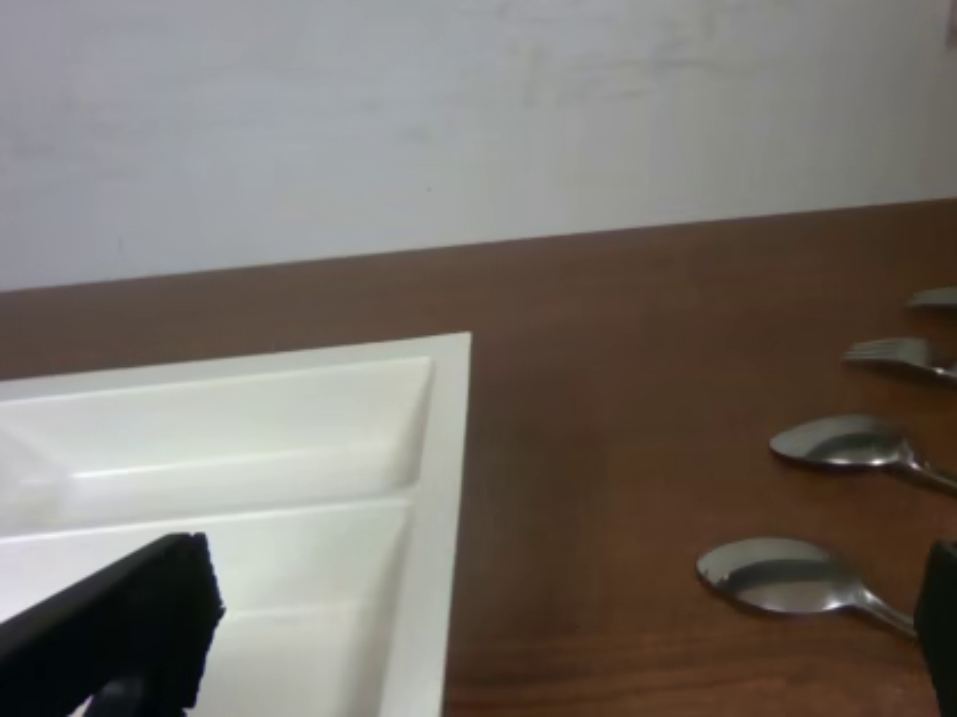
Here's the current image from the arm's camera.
> find the forward offset of the shiny metal spoon near 773,572 from the fingertips along the tool axis
[millimeters] A rough figure will do. Write numbers in words.
one hundred sixty-three millimetres
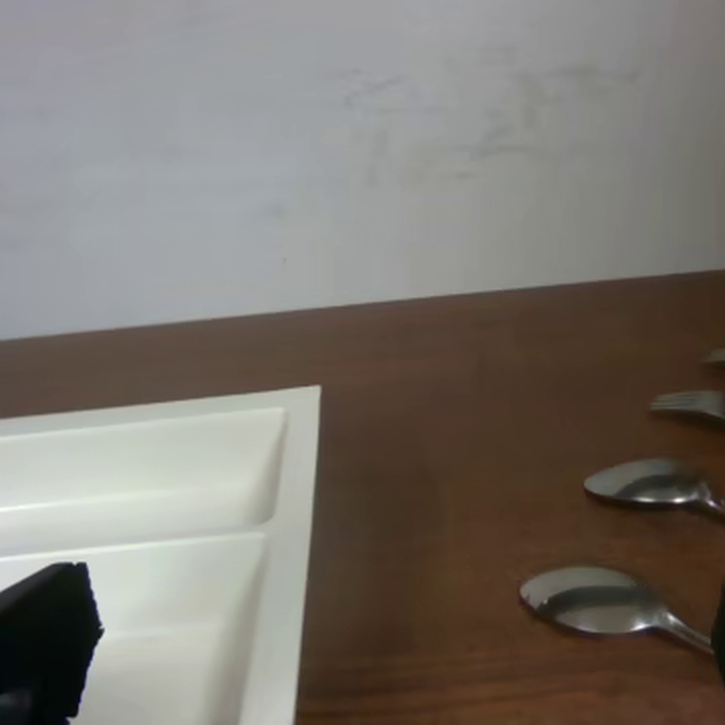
> find the forward offset of the shiny metal spoon near 595,601 from the fingertips along the tool axis
[millimeters] A rough figure will do. Write numbers in words.
one hundred sixty-one millimetres
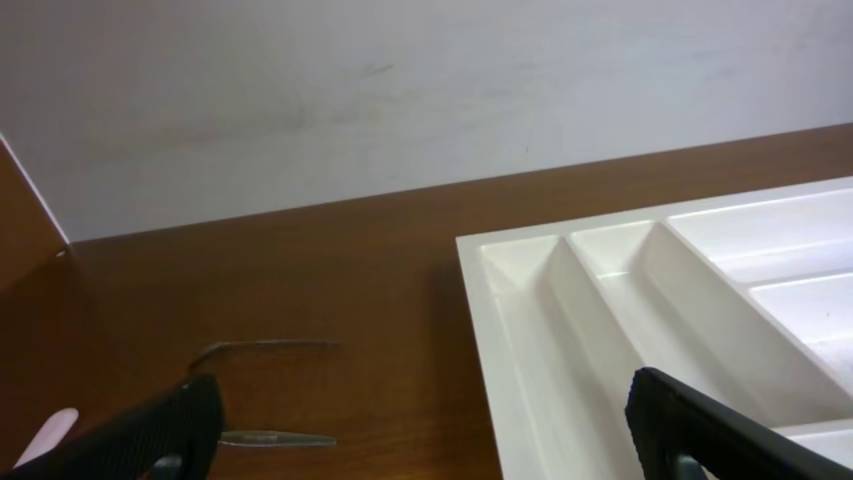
> find the forward offset of the tray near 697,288 from the fingertips along the tool axis
[millimeters] A rough figure will do. Write numbers in words.
one hundred ninety-six millimetres
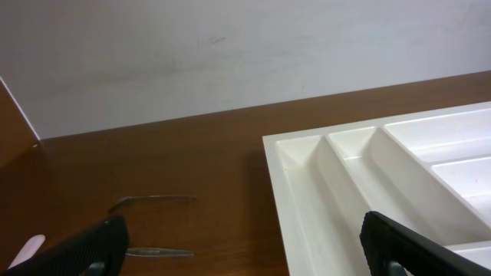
> find the forward offset of the tray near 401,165 from the fingertips along the tool axis
[millimeters] A rough figure will do. Write numbers in words.
two hundred twelve millimetres
